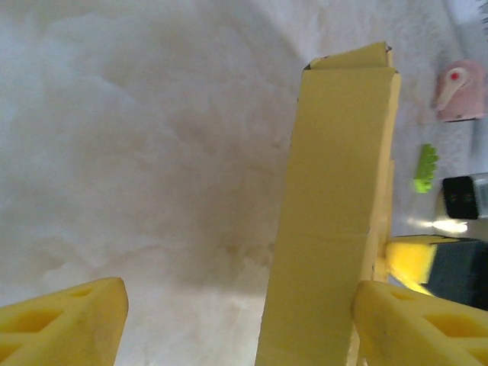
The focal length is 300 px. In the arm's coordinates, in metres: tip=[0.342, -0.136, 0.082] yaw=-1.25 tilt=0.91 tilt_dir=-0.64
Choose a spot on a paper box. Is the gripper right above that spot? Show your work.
Paper box: at (335, 214)
Where the gripper would land: (139, 259)
Offset right in the image ~ 0.026 m
Offset up in the image ~ 0.025 m
Image right, in the arm's axes = (cos(yaw), sin(yaw)) = (cos(-1.25), sin(-1.25)) = (0.315, -0.949)
Image up, in the arm's axes = (-sin(yaw), cos(yaw)) = (0.949, 0.315)
Move = offset right * image right + offset up * image up = 0.026 * (0.315, -0.949) + 0.025 * (0.949, 0.315) = (0.032, -0.017) m
Goal = tip + move = (0.342, -0.136) + (0.032, -0.017) = (0.374, -0.153) m
Distance to move = sqrt(0.032**2 + (-0.017)**2) = 0.036 m
Lined up (within 0.02 m)? 0.036 >= 0.02, so no
